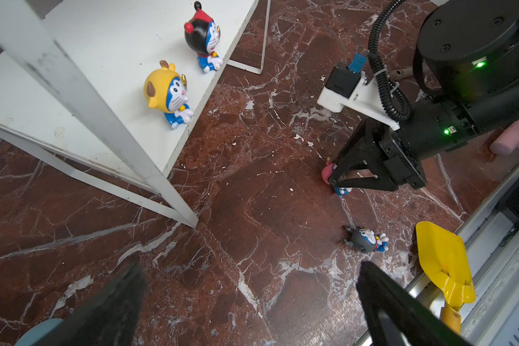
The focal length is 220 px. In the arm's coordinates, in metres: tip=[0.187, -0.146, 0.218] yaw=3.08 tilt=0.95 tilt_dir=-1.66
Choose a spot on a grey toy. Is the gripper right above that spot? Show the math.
Grey toy: at (364, 239)
Going straight down, the gripper lands at: (242, 273)
Offset right in the image: about 0.156 m
Offset up in the image: about 0.035 m
Image right, in the arm's axes = (cos(yaw), sin(yaw)) = (cos(3.08), sin(3.08)) = (-0.998, 0.062)
Image up, in the arm's axes = (-sin(yaw), cos(yaw)) = (-0.062, -0.998)
Move = offset right * image right + offset up * image up = 0.156 * (-0.998, 0.062) + 0.035 * (-0.062, -0.998) = (-0.158, -0.025) m
Goal = tip + move = (0.187, -0.146) + (-0.158, -0.025) = (0.029, -0.171) m
Length of the move = sqrt((-0.158)^2 + (-0.025)^2) = 0.160 m
Lined up (within 0.02 m)? 0.160 >= 0.02, so no
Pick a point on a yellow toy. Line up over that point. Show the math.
Yellow toy: at (166, 94)
Going straight down, the gripper lands at: (242, 273)
Offset right in the image: about -0.055 m
Offset up in the image: about 0.104 m
Image right, in the arm's axes = (cos(yaw), sin(yaw)) = (cos(3.08), sin(3.08)) = (-0.998, 0.062)
Image up, in the arm's axes = (-sin(yaw), cos(yaw)) = (-0.062, -0.998)
Move = offset right * image right + offset up * image up = -0.055 * (-0.998, 0.062) + 0.104 * (-0.062, -0.998) = (0.048, -0.107) m
Goal = tip + move = (0.187, -0.146) + (0.048, -0.107) = (0.235, -0.253) m
Length of the move = sqrt(0.048^2 + (-0.107)^2) = 0.117 m
Lined up to begin with (within 0.02 m)? 0.117 >= 0.02, so no
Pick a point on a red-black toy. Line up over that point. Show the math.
Red-black toy: at (204, 35)
Going straight down, the gripper lands at: (242, 273)
Offset right in the image: about -0.035 m
Offset up in the image: about 0.161 m
Image right, in the arm's axes = (cos(yaw), sin(yaw)) = (cos(3.08), sin(3.08)) = (-0.998, 0.062)
Image up, in the arm's axes = (-sin(yaw), cos(yaw)) = (-0.062, -0.998)
Move = offset right * image right + offset up * image up = -0.035 * (-0.998, 0.062) + 0.161 * (-0.062, -0.998) = (0.025, -0.163) m
Goal = tip + move = (0.187, -0.146) + (0.025, -0.163) = (0.212, -0.309) m
Length of the move = sqrt(0.025^2 + (-0.163)^2) = 0.165 m
Lined up to begin with (within 0.02 m)? 0.165 >= 0.02, so no
